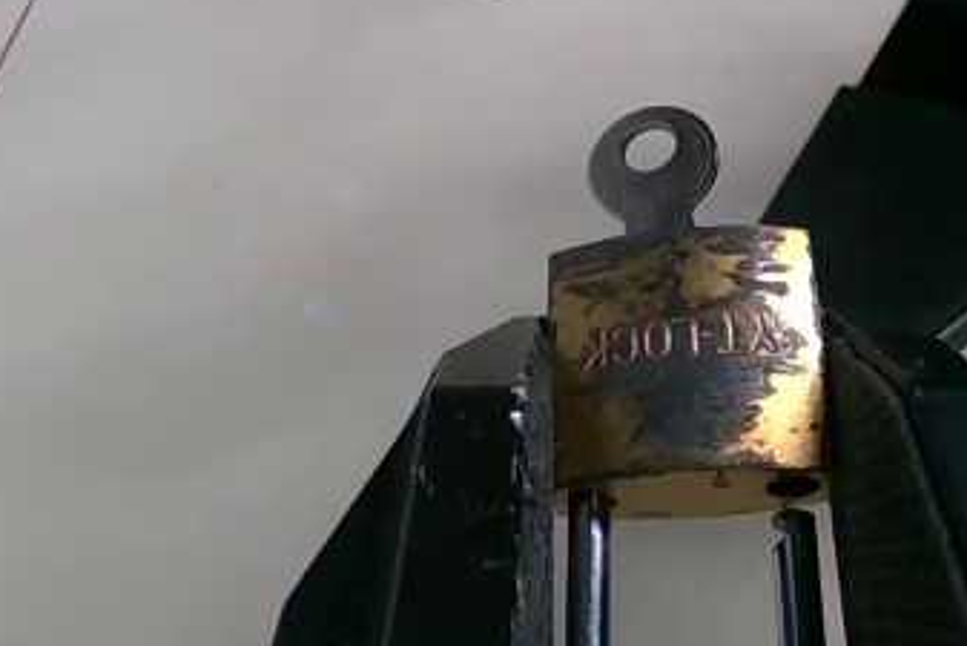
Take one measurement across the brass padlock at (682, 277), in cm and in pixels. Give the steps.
Real size ≈ 3.8 cm
Endpoints: (675, 109), (694, 514)
Apparent size = sqrt((694 - 675)^2 + (514 - 109)^2) = 405 px
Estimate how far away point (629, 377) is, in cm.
9.2
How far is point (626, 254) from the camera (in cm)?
9.8
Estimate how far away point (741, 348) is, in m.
0.09
